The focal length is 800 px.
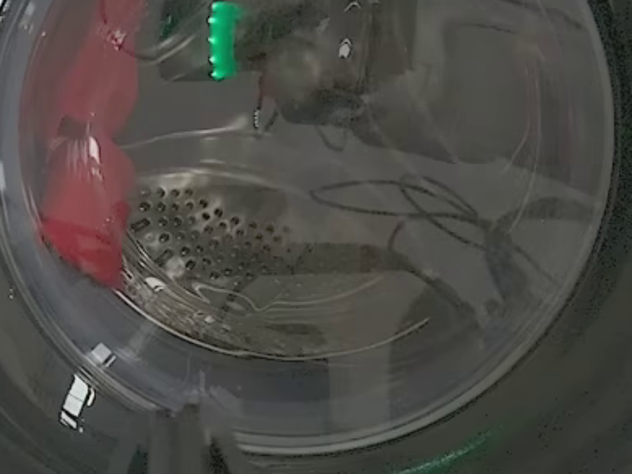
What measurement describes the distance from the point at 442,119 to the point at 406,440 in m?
0.15

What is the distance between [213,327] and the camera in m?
0.42

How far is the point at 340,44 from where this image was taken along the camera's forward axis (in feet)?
1.23

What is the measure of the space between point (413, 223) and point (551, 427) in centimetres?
11.3

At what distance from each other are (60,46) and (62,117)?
3.9 cm

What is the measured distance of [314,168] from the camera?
0.40 metres

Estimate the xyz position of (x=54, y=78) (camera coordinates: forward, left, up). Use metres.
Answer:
(0.379, 0.127, 0.077)

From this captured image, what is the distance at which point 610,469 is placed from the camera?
37.1 centimetres

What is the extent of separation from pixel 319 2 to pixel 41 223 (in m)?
0.17

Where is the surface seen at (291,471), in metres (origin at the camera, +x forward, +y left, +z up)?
(0.394, 0.013, -0.118)

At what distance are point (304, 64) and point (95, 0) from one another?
0.333 feet

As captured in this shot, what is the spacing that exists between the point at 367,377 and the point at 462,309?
0.06 meters

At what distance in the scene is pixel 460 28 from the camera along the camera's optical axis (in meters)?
0.36

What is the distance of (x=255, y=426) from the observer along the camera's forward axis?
0.41 meters

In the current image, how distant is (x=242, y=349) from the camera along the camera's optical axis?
41.9 centimetres

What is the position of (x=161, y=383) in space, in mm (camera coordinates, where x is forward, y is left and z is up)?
(413, 82, -79)

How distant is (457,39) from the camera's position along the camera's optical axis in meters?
0.36

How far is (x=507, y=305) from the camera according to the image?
0.38m
